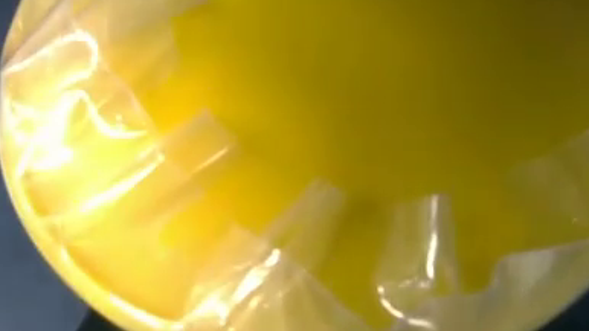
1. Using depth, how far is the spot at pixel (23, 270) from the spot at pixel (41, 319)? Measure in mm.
about 30 millimetres
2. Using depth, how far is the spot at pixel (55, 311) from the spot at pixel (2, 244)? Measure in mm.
about 53 millimetres
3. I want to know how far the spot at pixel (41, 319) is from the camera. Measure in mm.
about 234 millimetres
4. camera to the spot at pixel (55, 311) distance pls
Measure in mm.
about 237 millimetres
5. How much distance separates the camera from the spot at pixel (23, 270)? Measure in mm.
about 247 millimetres
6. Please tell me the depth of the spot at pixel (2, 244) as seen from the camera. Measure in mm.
about 254 millimetres
